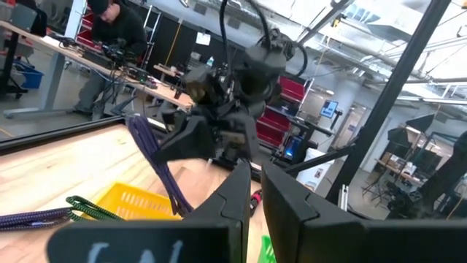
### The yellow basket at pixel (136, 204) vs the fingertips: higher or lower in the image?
lower

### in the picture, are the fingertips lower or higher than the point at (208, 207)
higher

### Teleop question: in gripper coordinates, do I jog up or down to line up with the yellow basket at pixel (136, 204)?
down

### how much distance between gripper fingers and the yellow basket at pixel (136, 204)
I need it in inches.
12.5 inches

